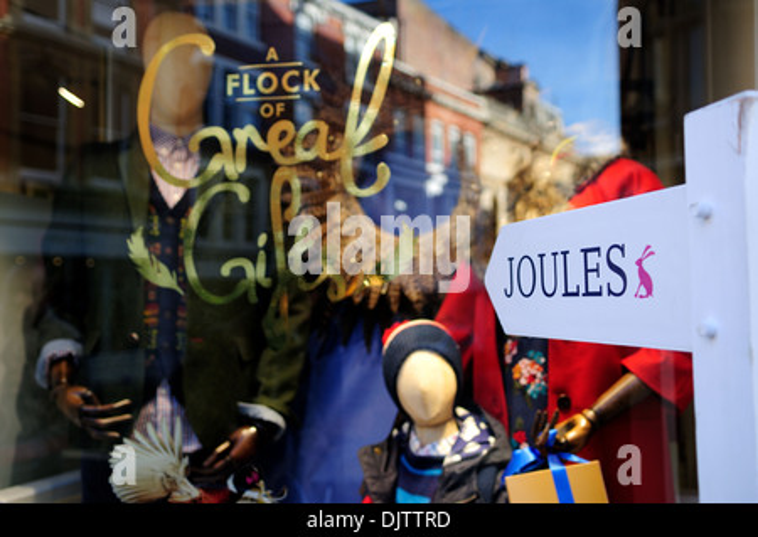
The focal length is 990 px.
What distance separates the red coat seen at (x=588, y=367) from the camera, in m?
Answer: The distance from the camera to the red coat seen at (x=588, y=367) is 2.062m.
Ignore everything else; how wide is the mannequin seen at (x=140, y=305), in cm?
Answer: Measured across, the mannequin seen at (x=140, y=305) comes to 59.9cm.
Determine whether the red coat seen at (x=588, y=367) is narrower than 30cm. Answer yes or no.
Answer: no
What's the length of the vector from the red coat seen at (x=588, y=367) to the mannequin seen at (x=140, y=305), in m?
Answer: Taking depth into account, the red coat seen at (x=588, y=367) and the mannequin seen at (x=140, y=305) are 1.013m apart.
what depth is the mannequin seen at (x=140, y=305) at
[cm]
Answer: From the viewpoint of this photo, the mannequin seen at (x=140, y=305) is 226.5cm away.
